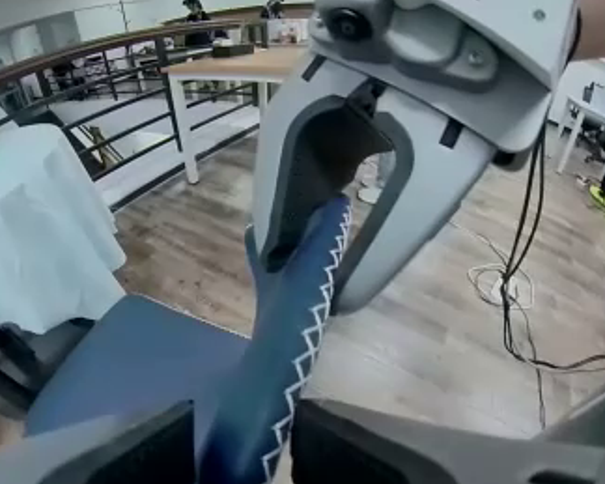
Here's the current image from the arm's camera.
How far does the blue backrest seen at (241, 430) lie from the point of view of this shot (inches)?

approximately 3.3 in

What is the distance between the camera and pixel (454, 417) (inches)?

approximately 32.4 in

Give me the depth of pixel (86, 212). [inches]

approximately 22.5 in

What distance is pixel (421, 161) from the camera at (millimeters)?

approximately 111 mm

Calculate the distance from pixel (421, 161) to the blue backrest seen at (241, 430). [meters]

approximately 0.121 m

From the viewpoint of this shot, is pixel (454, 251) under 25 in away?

no

